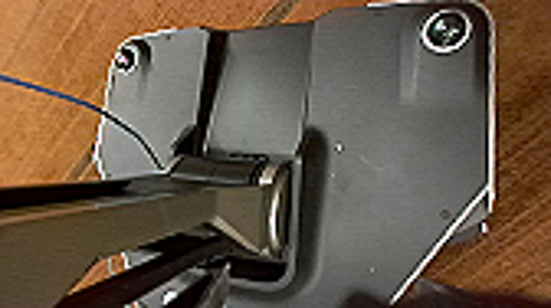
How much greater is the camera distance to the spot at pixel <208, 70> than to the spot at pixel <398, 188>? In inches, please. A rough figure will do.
6 inches

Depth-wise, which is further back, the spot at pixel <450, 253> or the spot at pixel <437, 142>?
the spot at pixel <450, 253>

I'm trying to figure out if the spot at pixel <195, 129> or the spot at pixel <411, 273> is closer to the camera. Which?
the spot at pixel <411, 273>

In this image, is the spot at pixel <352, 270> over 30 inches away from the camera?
no

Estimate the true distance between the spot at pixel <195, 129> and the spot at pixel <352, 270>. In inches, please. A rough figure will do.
13 inches

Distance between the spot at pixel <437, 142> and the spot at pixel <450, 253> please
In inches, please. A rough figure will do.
15 inches

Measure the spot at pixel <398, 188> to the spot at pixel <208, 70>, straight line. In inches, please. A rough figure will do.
14 inches

